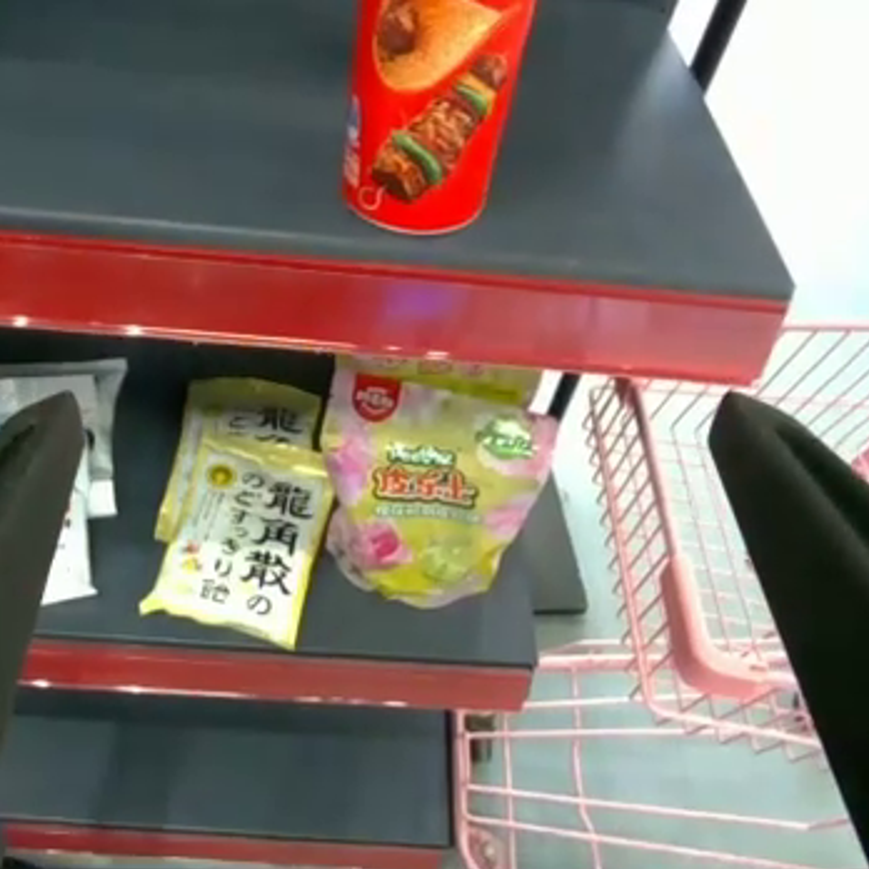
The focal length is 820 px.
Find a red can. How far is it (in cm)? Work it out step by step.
Pixel: (440, 48)
Endpoints: (352, 106), (506, 120)
Span in pixels = sqrt((506 - 352)**2 + (120 - 106)**2) = 155 px
Real span ~ 6.0 cm
Distance = focal length * real span / span in pixels = 820 * 6.0 / 155 = 31.7 cm
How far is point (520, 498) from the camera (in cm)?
61.0
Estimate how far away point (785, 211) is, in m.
2.165
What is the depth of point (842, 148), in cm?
237.1
